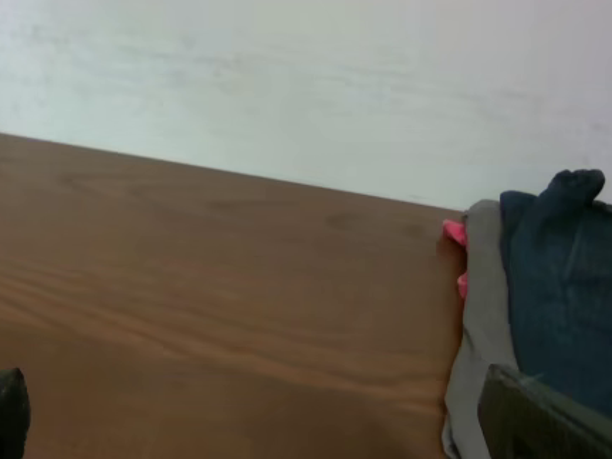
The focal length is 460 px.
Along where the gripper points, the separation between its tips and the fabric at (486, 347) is 0.195 metres.
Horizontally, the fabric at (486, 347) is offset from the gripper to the right.
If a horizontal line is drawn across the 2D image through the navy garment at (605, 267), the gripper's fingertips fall below it.
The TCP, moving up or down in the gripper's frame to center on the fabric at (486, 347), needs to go 0.137 metres down.
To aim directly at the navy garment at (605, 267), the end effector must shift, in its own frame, down.
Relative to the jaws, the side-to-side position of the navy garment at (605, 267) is 0.300 metres to the right.
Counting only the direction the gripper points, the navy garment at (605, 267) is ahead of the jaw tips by 0.272 metres.
